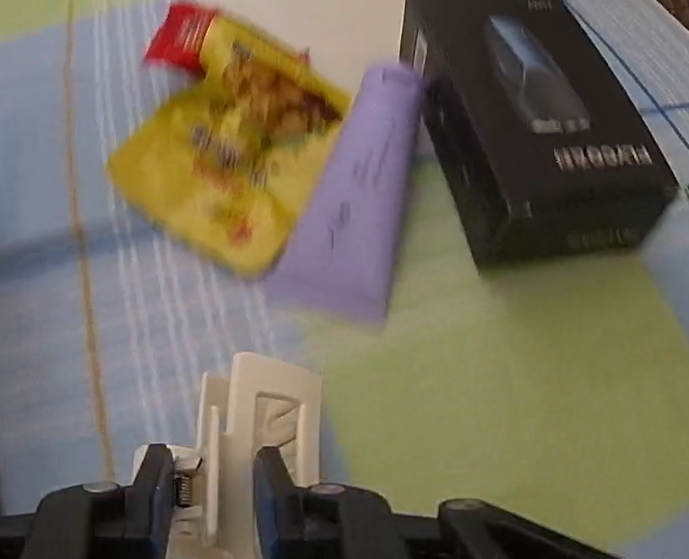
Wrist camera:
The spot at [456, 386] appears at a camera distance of 22 cm.
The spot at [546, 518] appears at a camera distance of 19 cm.
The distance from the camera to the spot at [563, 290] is 24 cm.
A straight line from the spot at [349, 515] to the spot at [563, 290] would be 17 cm long.
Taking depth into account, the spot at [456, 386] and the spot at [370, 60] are 18 cm apart.
